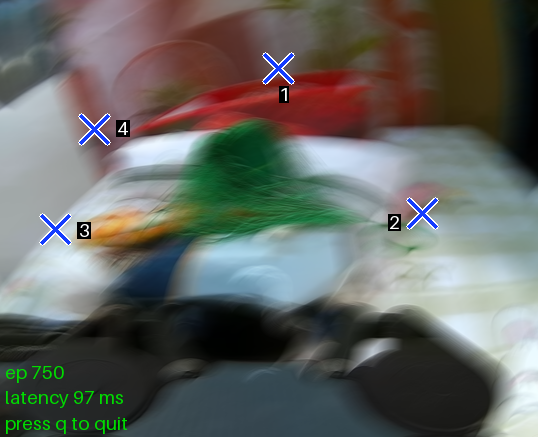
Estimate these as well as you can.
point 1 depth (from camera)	53.5 cm.
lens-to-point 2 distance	24.6 cm.
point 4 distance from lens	85.8 cm.
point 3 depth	47.9 cm.
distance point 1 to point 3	68.8 cm.
